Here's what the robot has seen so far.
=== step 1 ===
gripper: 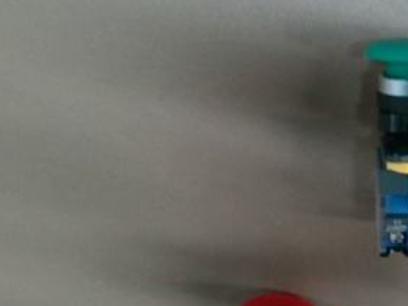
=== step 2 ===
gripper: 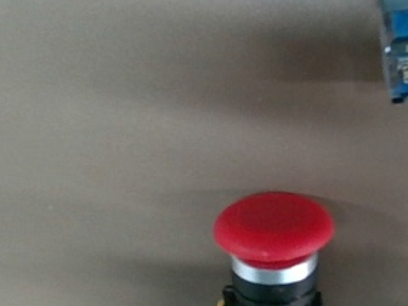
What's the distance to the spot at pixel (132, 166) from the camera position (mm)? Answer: 207
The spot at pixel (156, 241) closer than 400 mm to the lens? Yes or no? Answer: yes
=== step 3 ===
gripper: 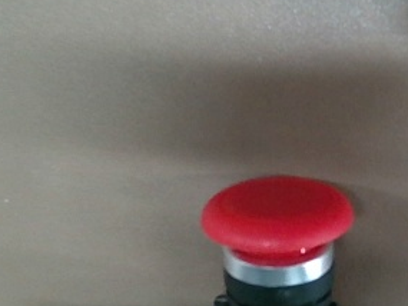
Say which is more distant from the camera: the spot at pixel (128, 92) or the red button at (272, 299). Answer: spot at pixel (128, 92)
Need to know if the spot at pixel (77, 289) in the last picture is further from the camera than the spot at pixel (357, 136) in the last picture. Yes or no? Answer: yes
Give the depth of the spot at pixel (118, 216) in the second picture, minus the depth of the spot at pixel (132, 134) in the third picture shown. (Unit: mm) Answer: 48
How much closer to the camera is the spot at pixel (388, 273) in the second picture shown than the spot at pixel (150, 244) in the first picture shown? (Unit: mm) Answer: 63
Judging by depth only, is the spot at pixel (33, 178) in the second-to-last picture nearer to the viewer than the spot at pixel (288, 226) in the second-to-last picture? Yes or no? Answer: no
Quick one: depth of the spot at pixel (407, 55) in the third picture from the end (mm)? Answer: 176
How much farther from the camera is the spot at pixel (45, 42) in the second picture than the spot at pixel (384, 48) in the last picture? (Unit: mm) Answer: 59
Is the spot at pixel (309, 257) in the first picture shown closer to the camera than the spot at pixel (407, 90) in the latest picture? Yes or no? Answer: no
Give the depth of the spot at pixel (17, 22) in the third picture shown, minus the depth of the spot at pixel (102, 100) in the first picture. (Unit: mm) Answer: -77
